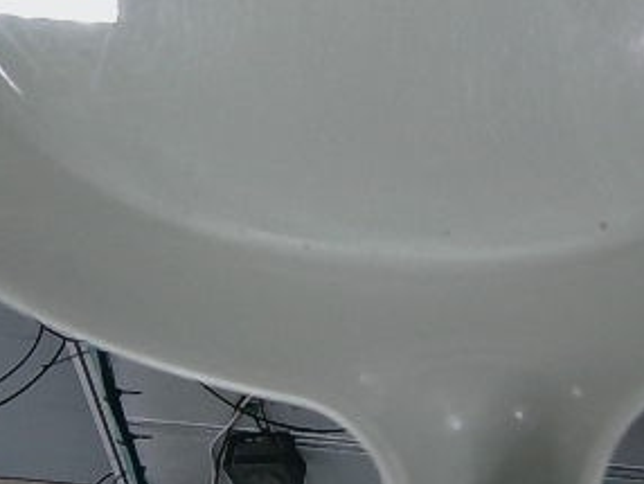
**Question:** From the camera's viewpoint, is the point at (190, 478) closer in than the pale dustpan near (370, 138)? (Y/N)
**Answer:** N.

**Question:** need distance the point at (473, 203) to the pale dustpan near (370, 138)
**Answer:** About 0.023 meters.

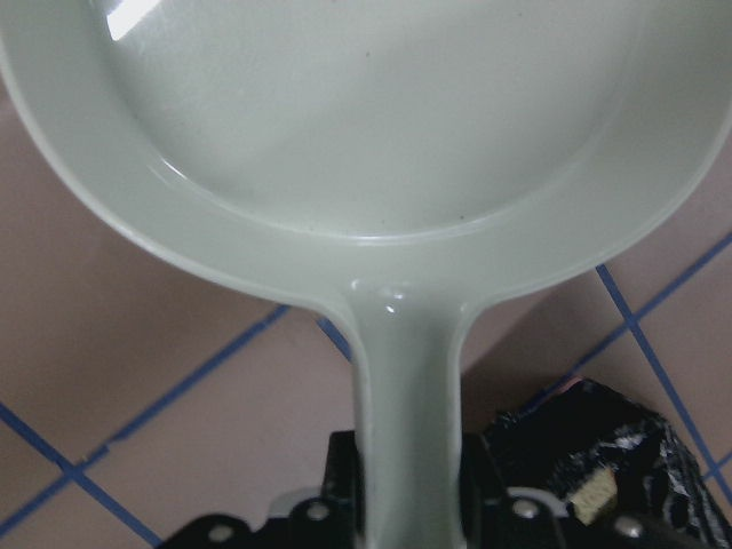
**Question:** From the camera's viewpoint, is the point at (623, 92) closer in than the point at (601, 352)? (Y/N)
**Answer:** Y.

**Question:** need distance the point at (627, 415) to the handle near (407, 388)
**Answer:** About 0.373 meters.

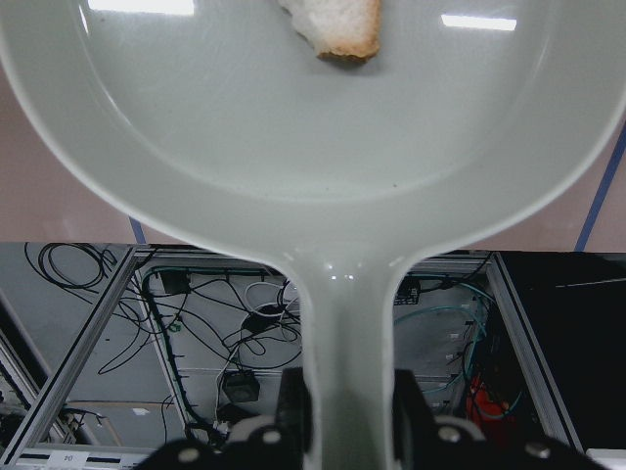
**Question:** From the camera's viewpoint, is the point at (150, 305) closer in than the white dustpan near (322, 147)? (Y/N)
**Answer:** N.

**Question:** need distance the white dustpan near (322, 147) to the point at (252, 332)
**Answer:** About 1.471 meters.

